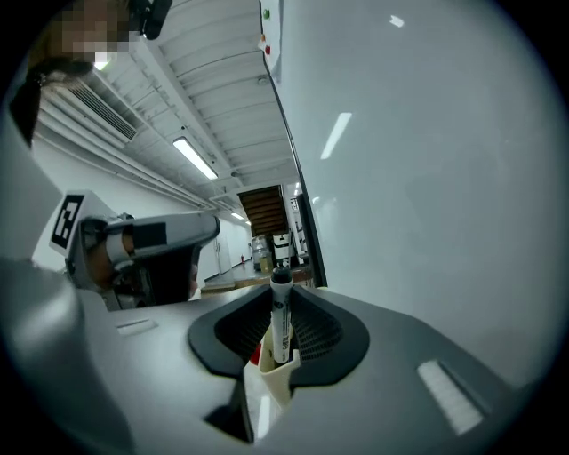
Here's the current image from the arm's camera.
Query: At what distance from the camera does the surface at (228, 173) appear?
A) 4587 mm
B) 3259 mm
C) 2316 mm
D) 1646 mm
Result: C)
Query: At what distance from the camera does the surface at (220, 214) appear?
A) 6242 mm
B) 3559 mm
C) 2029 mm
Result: B)
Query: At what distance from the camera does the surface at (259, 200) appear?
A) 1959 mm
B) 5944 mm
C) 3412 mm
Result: C)
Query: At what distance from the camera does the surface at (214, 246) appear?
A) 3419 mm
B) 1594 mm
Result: A)
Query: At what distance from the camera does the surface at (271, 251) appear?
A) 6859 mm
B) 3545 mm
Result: B)
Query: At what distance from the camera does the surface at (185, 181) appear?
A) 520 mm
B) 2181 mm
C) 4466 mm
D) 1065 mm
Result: B)
